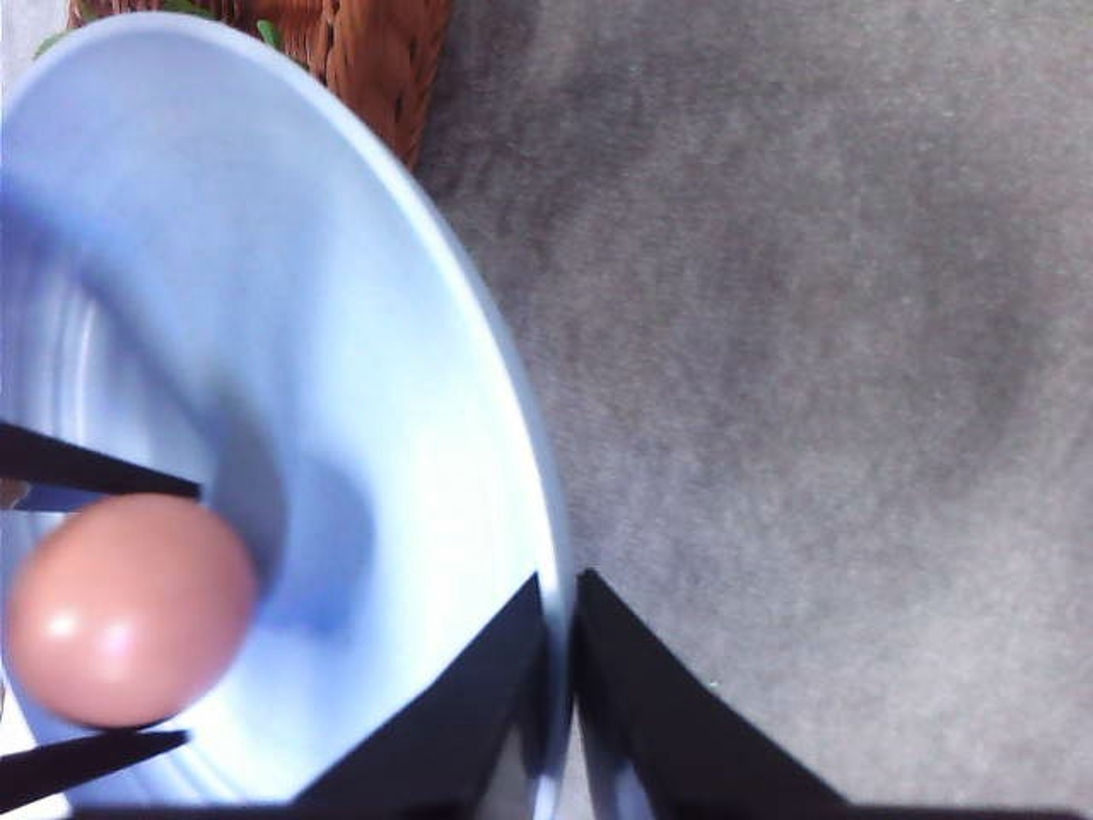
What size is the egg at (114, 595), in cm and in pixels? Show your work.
Actual size: about 4.6 cm
Endpoints: (51, 532), (207, 688)
Apparent size = sqrt((207 - 51)^2 + (688 - 532)^2) = 221 px
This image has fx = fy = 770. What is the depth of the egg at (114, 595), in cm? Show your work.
Depth = focal length * actual size / apparent size = 770 * 4.6 / 221 = 16.0 cm
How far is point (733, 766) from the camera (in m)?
0.07
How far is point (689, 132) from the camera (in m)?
0.22
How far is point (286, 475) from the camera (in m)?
0.18
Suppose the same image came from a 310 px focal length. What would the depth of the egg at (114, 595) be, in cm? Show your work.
Depth = focal length * actual size / apparent size = 310 * 4.6 / 221 = 6.5 cm
